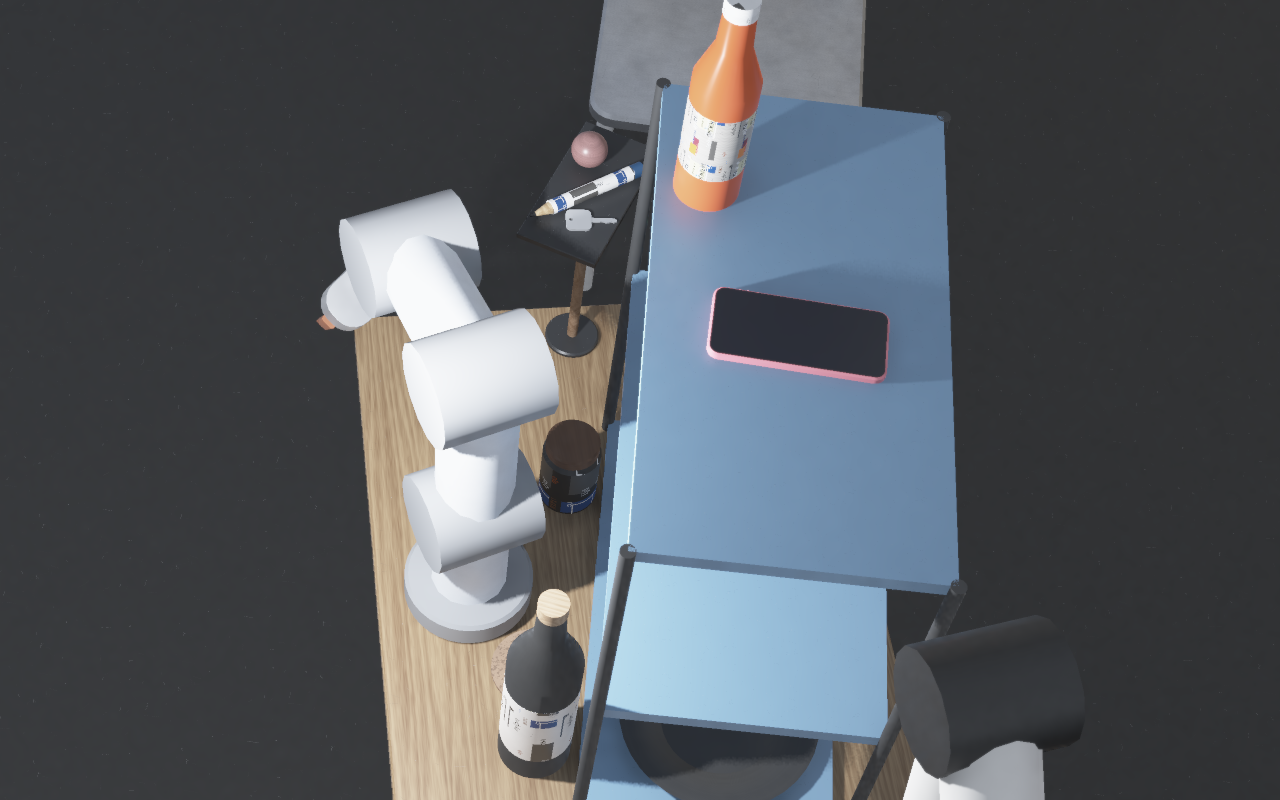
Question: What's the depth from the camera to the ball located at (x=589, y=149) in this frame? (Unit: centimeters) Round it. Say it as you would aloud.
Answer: two hundred eighteen centimetres

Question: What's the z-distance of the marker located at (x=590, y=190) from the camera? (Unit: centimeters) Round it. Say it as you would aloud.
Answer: two hundred eighteen centimetres

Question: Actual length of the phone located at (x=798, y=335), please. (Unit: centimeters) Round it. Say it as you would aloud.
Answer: fifteen centimetres

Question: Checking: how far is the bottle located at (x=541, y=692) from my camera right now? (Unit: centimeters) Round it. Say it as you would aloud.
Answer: one hundred ninety-three centimetres

